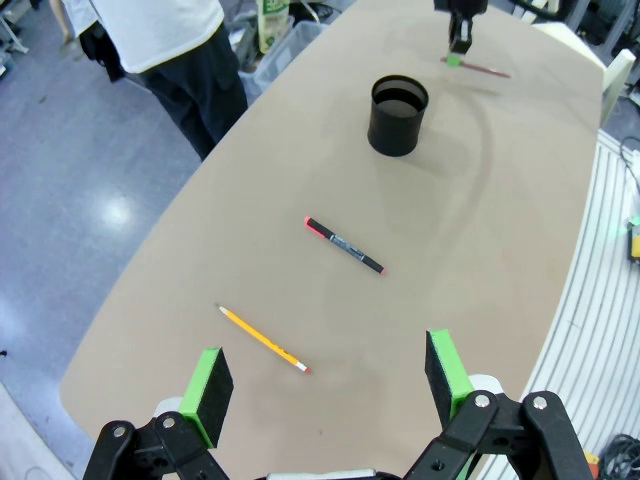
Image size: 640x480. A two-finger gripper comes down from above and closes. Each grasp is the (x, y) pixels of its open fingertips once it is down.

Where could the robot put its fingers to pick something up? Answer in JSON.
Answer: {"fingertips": [[368, 102], [428, 113]]}

